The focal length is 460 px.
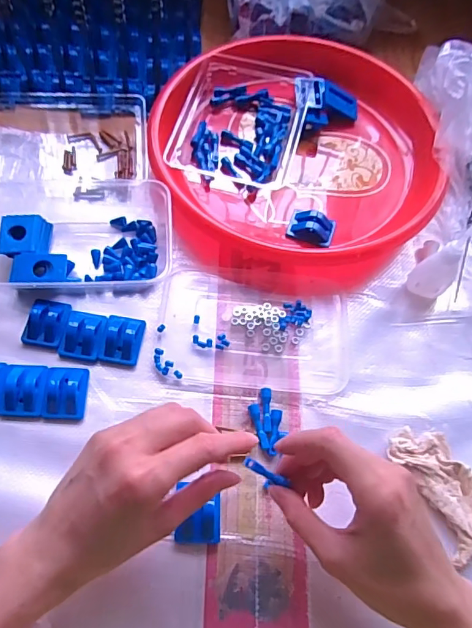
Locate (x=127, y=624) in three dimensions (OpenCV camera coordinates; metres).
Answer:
(-0.076, 0.217, 0.292)

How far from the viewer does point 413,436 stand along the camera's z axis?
14.96 inches

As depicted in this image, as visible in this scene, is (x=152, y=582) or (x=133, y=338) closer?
(x=152, y=582)

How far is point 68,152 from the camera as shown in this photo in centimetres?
50.5

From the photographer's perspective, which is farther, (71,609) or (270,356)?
(270,356)

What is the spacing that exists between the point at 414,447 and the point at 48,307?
33.3 centimetres

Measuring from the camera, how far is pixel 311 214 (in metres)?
0.477

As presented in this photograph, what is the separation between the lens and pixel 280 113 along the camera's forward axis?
1.754 ft

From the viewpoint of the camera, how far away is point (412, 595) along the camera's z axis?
10.03 inches

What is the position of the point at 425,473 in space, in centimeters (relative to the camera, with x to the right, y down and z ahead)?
(14.7, 12.6, 35.9)

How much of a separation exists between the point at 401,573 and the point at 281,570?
9.8cm

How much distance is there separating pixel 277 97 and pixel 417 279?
268 mm

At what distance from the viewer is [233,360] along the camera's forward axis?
15.85 inches

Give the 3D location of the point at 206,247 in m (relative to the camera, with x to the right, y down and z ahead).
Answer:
(-0.031, -0.063, 0.455)

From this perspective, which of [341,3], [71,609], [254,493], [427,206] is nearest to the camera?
[71,609]

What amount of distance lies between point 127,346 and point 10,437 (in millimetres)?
119

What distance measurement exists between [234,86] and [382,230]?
0.243 m

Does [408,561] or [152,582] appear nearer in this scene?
[408,561]

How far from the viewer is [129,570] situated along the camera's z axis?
30.8 centimetres

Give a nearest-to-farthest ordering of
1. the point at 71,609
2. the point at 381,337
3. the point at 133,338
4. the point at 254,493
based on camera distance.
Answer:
1. the point at 71,609
2. the point at 254,493
3. the point at 133,338
4. the point at 381,337

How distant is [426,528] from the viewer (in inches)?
10.52

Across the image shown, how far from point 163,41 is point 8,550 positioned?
574 millimetres

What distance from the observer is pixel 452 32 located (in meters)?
0.693
